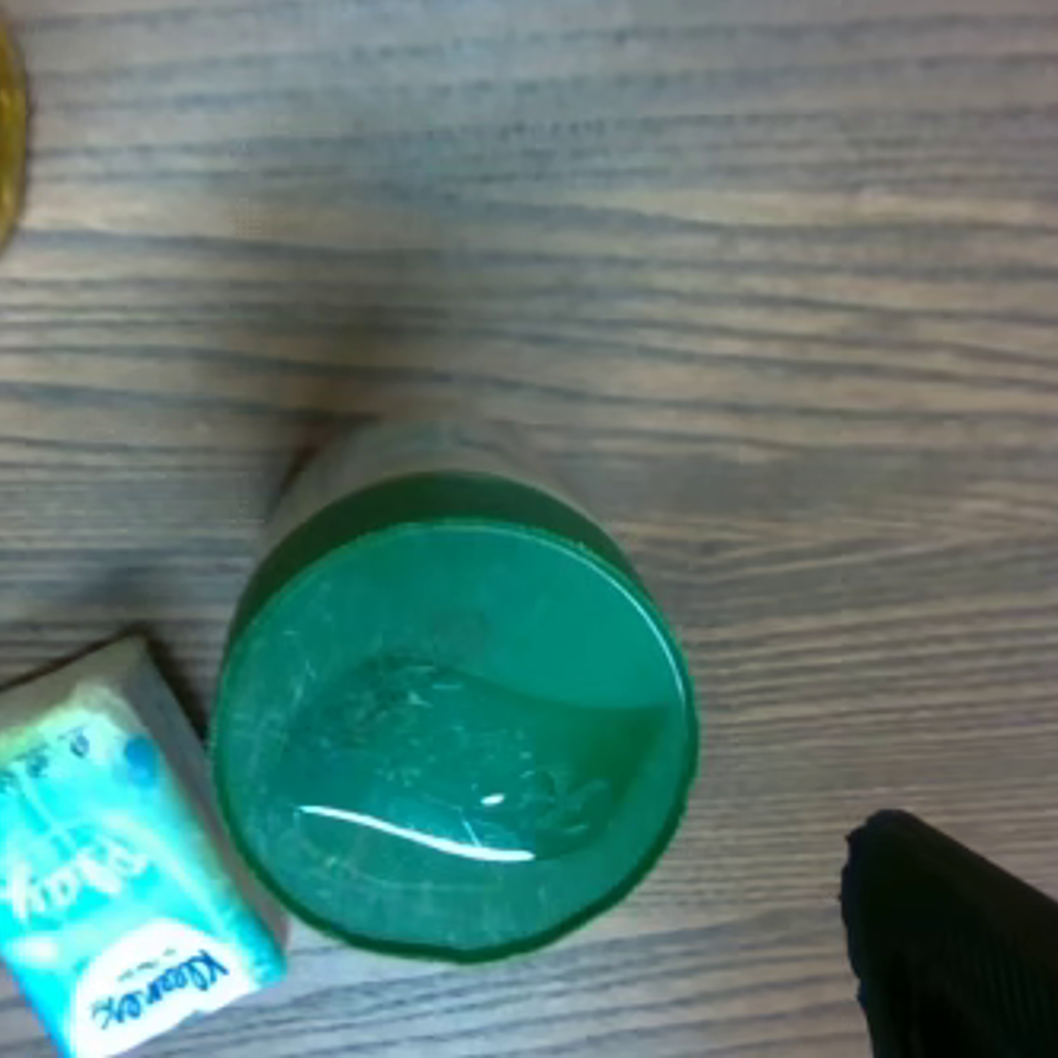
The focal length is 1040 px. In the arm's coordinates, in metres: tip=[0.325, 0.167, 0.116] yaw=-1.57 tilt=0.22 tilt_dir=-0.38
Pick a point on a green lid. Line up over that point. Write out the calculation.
Green lid: at (457, 705)
Where the gripper would land: (402, 702)
Gap right in the image ≈ 0.006 m
Gap up in the image ≈ -0.001 m
Image right, in the arm's axes = (cos(yaw), sin(yaw)) = (cos(-1.57), sin(-1.57)) = (0.001, -1.000)
Image up, in the arm's axes = (-sin(yaw), cos(yaw)) = (1.000, 0.001)
Move = gap right × image right + gap up × image up = 0.006 × (0.001, -1.000) + (-0.001) × (1.000, 0.001) = (-0.001, -0.006) m
Goal = tip + move = (0.325, 0.167) + (-0.001, -0.006) = (0.324, 0.161) m
Length of the move = √((-0.001)² + (-0.006)²) = 0.006 m
Lined up before moving (within 0.02 m)? 0.006 < 0.02, so yes
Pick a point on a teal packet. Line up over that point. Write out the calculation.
Teal packet: at (132, 925)
Where the gripper would land: (402, 702)
Gap right in the image ≈ -0.050 m
Gap up in the image ≈ -0.076 m
Image right, in the arm's axes = (cos(yaw), sin(yaw)) = (cos(-1.57), sin(-1.57)) = (0.001, -1.000)
Image up, in the arm's axes = (-sin(yaw), cos(yaw)) = (1.000, 0.001)
Move = gap right × image right + gap up × image up = -0.050 × (0.001, -1.000) + (-0.076) × (1.000, 0.001) = (-0.076, 0.050) m
Goal = tip + move = (0.325, 0.167) + (-0.076, 0.050) = (0.249, 0.217) m
Length of the move = √((-0.076)² + 0.050²) = 0.091 m
Lined up before moving (within 0.02 m)? 0.091 ≥ 0.02, so no
